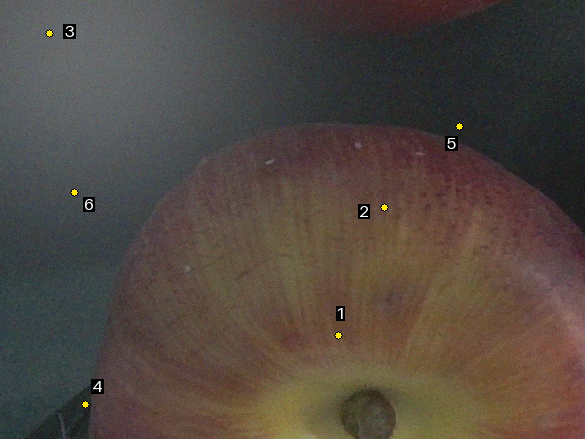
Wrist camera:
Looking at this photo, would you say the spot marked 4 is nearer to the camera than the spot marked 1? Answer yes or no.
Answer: no
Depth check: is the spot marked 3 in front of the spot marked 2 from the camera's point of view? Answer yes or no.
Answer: no
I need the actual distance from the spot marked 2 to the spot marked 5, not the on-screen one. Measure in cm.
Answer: 6.6
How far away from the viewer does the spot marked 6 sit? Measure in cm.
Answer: 12.2
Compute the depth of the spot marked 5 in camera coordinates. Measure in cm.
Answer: 12.4
